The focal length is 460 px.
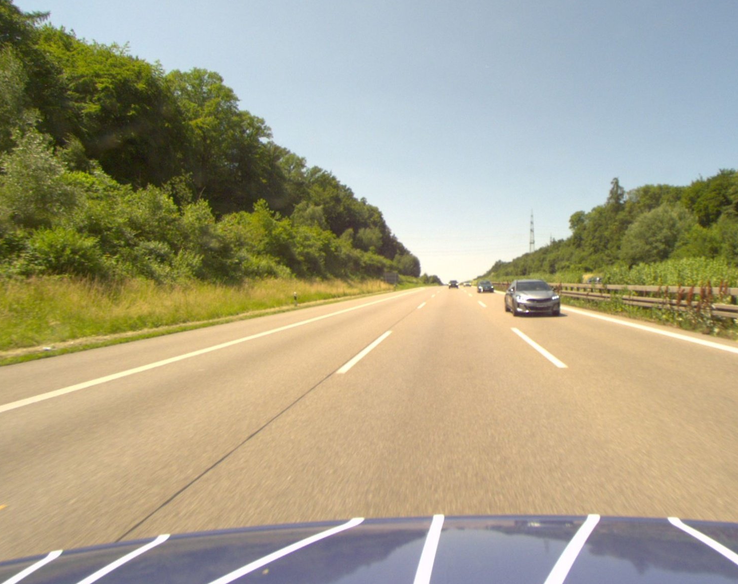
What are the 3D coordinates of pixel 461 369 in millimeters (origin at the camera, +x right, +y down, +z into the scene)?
(1779, 1431, 8354)

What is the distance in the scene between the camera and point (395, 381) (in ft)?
25.1

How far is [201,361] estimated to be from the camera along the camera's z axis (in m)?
10.7

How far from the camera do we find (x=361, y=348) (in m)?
11.6

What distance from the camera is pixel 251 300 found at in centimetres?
2991

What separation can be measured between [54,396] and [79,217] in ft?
63.5

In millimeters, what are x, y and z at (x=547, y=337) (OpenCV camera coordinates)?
(4868, 1240, 11705)

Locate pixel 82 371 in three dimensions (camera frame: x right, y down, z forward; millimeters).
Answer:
(-5567, 1590, 10245)

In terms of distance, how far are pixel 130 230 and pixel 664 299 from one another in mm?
29292

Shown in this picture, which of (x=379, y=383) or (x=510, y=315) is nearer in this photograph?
(x=379, y=383)

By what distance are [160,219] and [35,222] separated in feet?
26.9

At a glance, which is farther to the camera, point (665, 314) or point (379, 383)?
point (665, 314)

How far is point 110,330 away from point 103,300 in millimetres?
2783

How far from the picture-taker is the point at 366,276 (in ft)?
264

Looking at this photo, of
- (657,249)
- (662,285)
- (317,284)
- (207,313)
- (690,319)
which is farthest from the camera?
(657,249)

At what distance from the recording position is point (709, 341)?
31.9ft

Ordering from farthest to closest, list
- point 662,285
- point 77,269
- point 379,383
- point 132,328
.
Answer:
point 77,269 → point 132,328 → point 662,285 → point 379,383

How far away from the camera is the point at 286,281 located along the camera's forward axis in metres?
39.2

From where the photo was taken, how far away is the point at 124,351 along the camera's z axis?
13.1 metres

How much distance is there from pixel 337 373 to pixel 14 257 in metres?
16.3

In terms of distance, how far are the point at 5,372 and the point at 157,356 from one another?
267 cm

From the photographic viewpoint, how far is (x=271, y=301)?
31685mm

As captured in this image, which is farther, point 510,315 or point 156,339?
point 510,315
